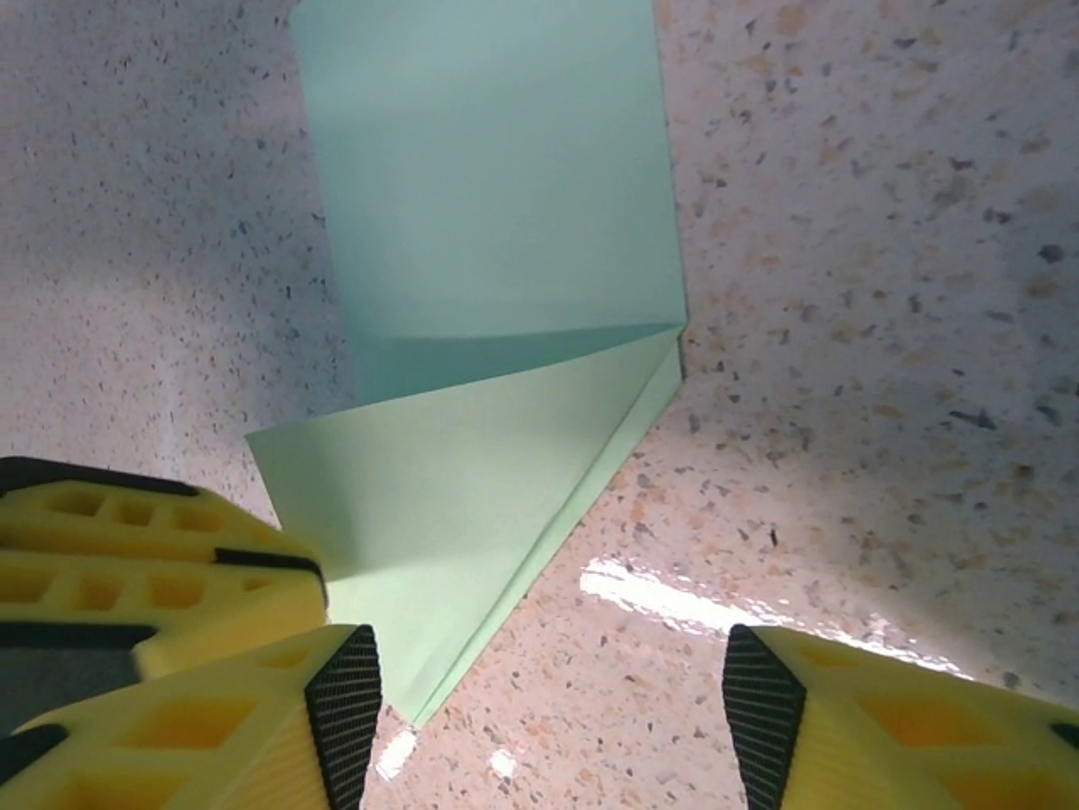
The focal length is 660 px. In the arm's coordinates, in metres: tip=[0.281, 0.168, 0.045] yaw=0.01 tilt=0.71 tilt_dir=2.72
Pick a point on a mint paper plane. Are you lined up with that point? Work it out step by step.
Mint paper plane: pixel (489, 134)
Going straight down, the gripper lands at: (680, 565)
Offset right in the picture ≈ -0.044 m
Offset up in the picture ≈ 0.082 m
Picture right, in the arm's axes = (cos(yaw), sin(yaw)) = (cos(0.01), sin(0.01)) = (1.000, 0.010)
Picture up, in the arm's axes = (-sin(yaw), cos(yaw)) = (-0.010, 1.000)
Move = offset right · picture right + offset up · picture up = -0.044 · (1.000, 0.010) + 0.082 · (-0.010, 1.000) = (-0.045, 0.082) m
New position = tip + move = (0.281, 0.168) + (-0.045, 0.082) = (0.236, 0.250) m
Length of the move = √((-0.045)² + 0.082²) = 0.094 m
Lined up (within 0.02 m)? 0.094 ≥ 0.02, so no
